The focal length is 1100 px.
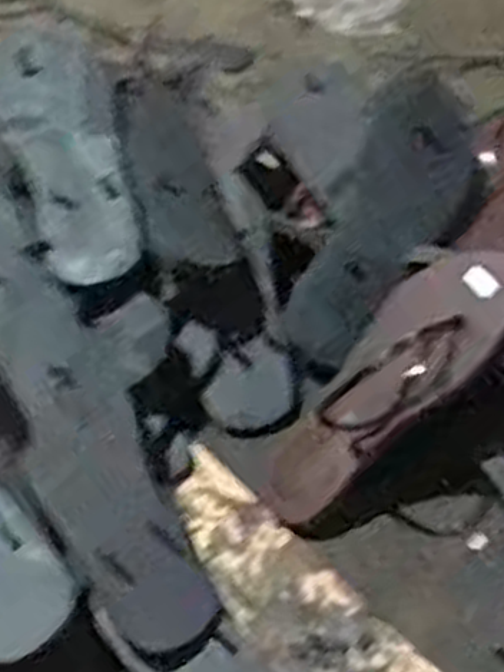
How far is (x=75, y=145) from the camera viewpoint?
834 mm

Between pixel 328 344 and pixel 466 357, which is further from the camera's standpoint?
pixel 328 344

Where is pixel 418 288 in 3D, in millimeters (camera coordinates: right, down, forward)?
(115, -32, 763)

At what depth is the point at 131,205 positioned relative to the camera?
0.816m

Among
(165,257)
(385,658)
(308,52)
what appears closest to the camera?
(385,658)

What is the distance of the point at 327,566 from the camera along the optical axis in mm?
770

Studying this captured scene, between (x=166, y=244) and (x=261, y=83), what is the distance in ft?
1.297

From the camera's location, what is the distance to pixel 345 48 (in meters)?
1.170

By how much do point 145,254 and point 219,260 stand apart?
0.206 feet

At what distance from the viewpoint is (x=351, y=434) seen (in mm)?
783

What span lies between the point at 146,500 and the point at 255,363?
158mm

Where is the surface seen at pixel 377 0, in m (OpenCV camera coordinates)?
(0.135, -0.362, 1.208)

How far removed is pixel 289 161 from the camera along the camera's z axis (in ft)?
3.339

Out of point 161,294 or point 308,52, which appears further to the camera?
point 308,52

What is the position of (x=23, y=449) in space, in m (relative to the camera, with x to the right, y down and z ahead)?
(-0.152, 0.075, 0.726)

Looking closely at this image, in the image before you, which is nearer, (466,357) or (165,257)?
(466,357)

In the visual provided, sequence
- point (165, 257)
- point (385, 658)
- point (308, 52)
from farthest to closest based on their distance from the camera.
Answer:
point (308, 52)
point (165, 257)
point (385, 658)

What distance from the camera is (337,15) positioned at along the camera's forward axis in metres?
1.208

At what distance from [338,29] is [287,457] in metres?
0.553

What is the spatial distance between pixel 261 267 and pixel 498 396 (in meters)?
0.234

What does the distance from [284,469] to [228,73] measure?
0.518 m

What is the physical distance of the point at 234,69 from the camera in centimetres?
116.6

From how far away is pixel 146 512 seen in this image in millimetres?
753
